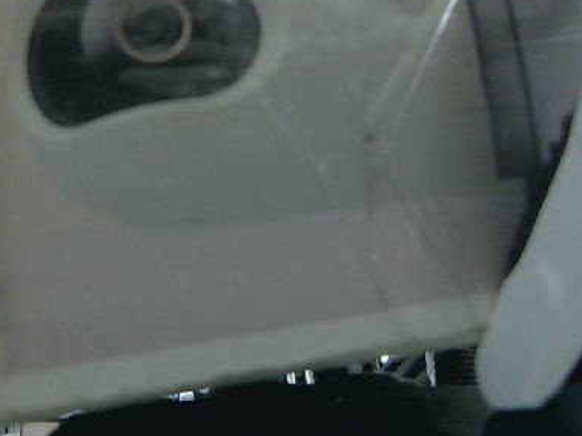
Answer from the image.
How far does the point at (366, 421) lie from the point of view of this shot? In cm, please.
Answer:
18.6
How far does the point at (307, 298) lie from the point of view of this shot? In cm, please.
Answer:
16.1
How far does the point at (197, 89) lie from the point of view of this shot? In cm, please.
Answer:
16.2
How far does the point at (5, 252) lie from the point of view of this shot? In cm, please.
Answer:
15.5
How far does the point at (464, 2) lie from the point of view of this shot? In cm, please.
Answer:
17.4
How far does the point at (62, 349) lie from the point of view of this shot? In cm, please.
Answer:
15.5
